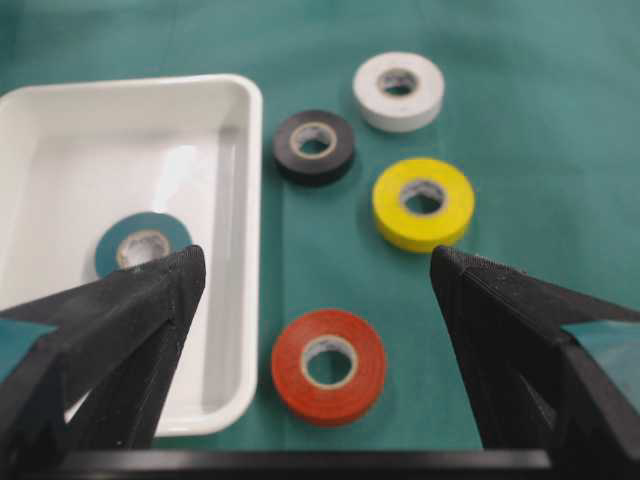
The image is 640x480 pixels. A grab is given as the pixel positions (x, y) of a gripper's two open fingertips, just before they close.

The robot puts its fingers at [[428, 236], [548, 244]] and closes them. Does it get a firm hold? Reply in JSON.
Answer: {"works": false, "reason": "finger_hits_object"}

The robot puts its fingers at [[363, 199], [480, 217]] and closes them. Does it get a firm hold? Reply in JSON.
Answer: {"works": true}

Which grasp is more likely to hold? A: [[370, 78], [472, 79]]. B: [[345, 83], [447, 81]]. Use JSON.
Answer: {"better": "B", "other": "finger_hits_object"}

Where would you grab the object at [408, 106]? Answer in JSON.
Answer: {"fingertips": [[346, 92], [449, 98]]}

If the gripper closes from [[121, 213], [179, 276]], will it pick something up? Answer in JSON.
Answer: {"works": true}

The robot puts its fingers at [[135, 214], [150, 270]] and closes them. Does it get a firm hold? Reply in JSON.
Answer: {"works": true}

